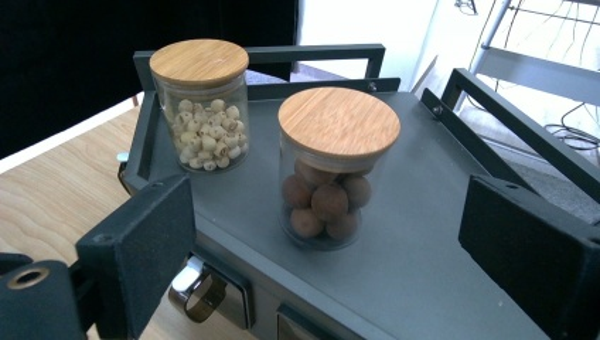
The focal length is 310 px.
**Quick one: depth of the jar at (340,125)? (Unit: mm) Format: JSON**
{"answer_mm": 155}

**Quick one: depth of the wooden lid at (201,61)? (Unit: mm) Format: JSON**
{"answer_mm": 199}

**Give me the width of the jar at (340,125), please. (Unit: mm) Format: JSON**
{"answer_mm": 54}

**In the actual world, the wooden lid at (201,61) is how far from the jar at (340,125)? (Unit: mm) Format: JSON**
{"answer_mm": 106}

**From the image, estimate how long the jar at (340,125) really is. (Unit: mm) Format: JSON**
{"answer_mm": 98}

